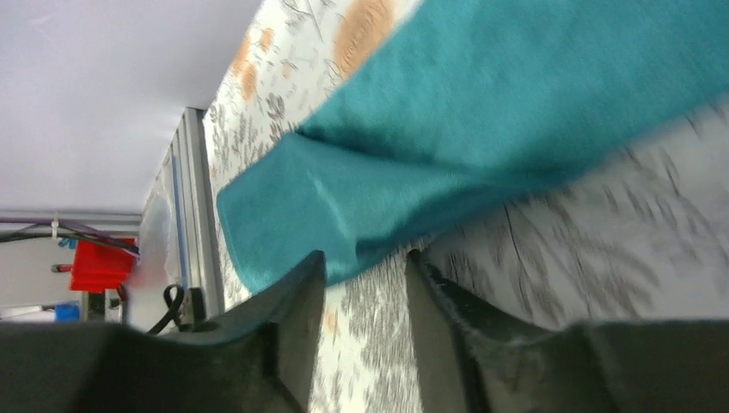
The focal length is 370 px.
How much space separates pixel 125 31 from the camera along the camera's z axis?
0.323 meters

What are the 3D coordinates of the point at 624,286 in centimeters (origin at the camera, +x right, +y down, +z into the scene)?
(6.7, 2.0, 9.6)

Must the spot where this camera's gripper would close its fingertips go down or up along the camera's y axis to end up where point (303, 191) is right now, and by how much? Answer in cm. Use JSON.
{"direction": "up", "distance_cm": 2.7}

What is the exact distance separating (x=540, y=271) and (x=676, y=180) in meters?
0.041

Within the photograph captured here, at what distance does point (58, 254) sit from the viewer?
1.832 m

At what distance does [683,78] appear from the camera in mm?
85

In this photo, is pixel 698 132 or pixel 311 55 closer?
pixel 698 132

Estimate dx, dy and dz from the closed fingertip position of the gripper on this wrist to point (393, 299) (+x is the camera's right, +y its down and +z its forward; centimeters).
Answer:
(1.2, 2.0, 1.0)

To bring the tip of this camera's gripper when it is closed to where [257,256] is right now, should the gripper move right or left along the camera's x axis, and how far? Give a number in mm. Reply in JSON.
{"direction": "left", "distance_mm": 59}

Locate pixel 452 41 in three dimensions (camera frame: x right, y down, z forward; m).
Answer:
(0.029, -0.059, 0.128)

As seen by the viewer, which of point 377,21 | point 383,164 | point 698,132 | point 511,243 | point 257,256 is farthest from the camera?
point 257,256

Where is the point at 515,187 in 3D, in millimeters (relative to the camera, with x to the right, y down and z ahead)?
(43, -7, 108)

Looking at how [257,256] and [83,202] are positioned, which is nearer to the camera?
[257,256]

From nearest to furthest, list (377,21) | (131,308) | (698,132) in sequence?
(698,132)
(377,21)
(131,308)

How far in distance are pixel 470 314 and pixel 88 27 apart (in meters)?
0.389

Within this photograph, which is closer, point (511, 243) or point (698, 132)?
point (698, 132)

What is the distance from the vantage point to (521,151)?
0.108m

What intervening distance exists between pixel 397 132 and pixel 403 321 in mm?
77

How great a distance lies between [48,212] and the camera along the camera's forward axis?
53.5cm

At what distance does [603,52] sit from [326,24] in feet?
0.507

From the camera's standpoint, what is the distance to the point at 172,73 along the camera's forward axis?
37.6 cm

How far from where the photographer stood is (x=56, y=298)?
1.759 meters

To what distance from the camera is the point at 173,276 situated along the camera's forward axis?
420mm

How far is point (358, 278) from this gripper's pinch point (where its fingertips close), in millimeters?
32

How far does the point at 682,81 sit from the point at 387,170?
0.086 metres

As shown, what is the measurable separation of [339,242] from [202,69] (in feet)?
1.036

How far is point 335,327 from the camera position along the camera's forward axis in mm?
190
